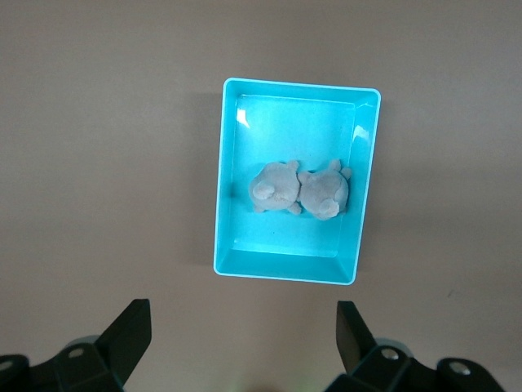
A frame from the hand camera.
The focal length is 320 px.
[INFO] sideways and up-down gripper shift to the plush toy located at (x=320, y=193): right by 108 mm; up by 40 mm
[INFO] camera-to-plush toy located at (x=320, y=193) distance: 542 mm
